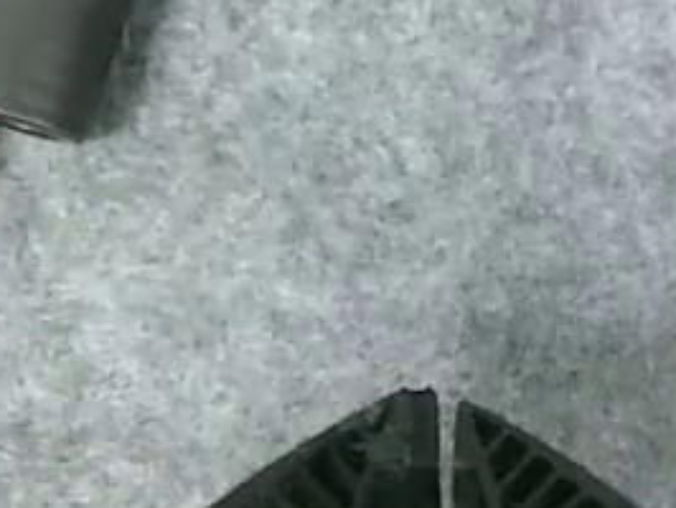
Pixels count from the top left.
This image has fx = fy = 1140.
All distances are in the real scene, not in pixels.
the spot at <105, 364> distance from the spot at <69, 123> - 30 millimeters.
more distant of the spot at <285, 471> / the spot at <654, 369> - The spot at <654, 369>.
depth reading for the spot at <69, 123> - 140 millimeters.
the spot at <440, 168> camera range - 142 millimeters.
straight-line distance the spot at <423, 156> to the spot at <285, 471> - 46 millimeters.
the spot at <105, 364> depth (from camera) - 148 millimeters.
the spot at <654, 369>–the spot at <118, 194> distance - 70 millimeters.
